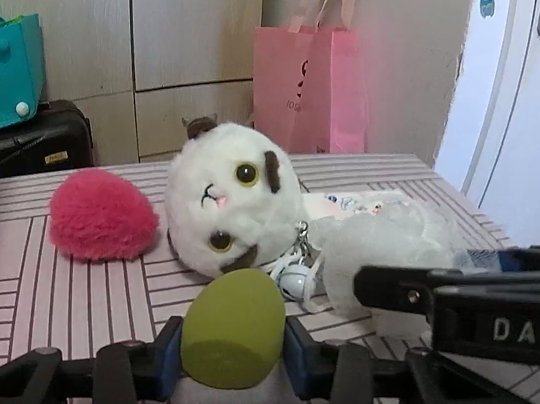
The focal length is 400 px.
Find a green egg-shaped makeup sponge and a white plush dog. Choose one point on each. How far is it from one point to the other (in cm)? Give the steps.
Green egg-shaped makeup sponge: pixel (233, 327), depth ≈ 13.2 cm
White plush dog: pixel (233, 199), depth ≈ 17.0 cm
Difference in the image plane ≈ 4.7 cm
Depth difference = 17.0 - 13.2 = 3.8 cm
Distance = √(difference in the image plane² + depth difference²) = √(4.7² + 3.8²) = 6.0 cm
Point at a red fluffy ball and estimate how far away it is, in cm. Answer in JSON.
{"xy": [101, 218], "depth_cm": 19.9}
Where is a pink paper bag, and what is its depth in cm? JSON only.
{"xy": [309, 101], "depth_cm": 68.7}
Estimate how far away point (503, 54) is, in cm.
43.2
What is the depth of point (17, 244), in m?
0.219
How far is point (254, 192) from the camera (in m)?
0.173
